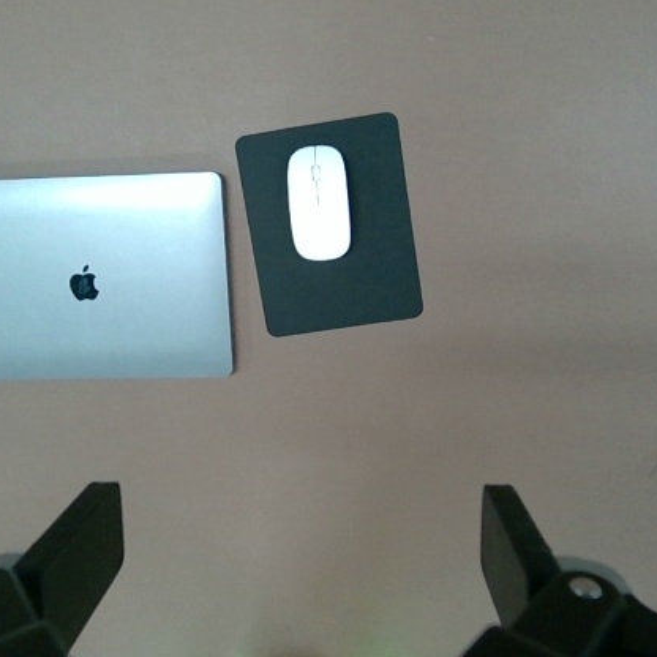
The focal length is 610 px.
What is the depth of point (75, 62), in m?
0.605
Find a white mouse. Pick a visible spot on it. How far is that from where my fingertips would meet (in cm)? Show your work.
Where the fingertips would meet: pixel (301, 516), depth ≈ 16.4 cm
White mouse: pixel (315, 176), depth ≈ 59.6 cm
Forward = object depth - fingertip depth = 59.6 - 16.4 = 43.2 cm
Right of the fingertips ≈ -1.4 cm
Down from the fingertips ≈ -16.8 cm
Straight-line distance = √(forward² + right² + down²) = √(43.2² + (-1.4)² + (-16.8)²) = 46.4 cm
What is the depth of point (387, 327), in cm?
63.5
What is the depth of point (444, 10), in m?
0.586
